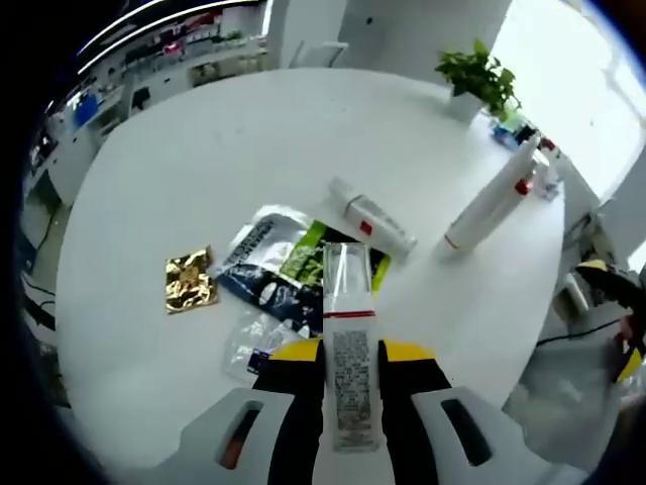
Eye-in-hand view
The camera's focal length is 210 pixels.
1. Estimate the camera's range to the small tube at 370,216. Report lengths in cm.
around 22.7cm
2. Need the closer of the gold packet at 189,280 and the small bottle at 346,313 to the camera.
the small bottle
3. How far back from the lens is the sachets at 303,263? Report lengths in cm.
around 21.1cm
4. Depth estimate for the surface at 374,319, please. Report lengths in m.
around 0.108m
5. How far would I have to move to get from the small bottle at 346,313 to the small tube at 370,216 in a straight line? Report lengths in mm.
around 140mm
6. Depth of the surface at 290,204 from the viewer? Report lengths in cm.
around 25.2cm
